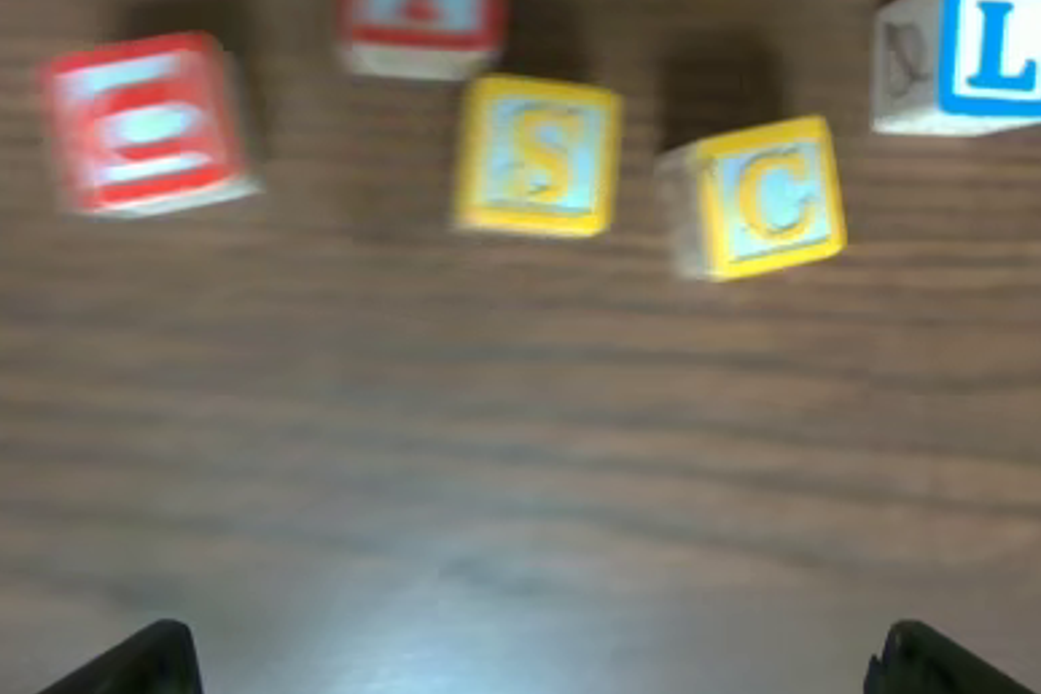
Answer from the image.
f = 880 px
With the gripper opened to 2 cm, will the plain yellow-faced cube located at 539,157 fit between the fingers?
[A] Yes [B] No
B
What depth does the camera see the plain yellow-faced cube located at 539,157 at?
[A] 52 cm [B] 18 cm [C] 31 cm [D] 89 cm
B
